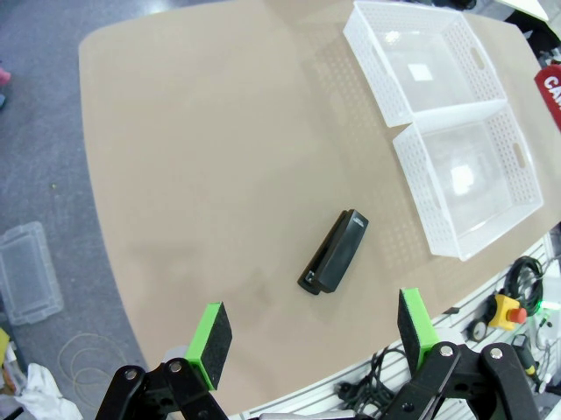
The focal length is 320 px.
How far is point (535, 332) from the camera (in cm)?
66.1
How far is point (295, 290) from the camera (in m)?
0.41
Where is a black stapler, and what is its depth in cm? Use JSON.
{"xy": [322, 276], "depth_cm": 36.4}
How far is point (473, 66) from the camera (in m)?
0.52
